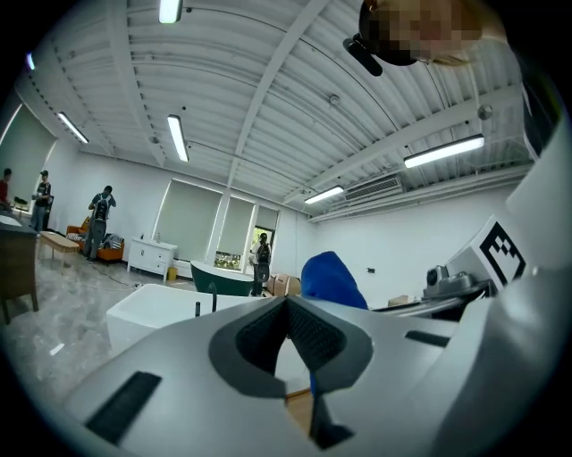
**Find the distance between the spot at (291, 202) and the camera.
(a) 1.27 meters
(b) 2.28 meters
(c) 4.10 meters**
c

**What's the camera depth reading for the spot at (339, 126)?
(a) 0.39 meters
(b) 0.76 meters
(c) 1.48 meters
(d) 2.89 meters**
c

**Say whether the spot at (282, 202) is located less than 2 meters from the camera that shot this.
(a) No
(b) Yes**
a

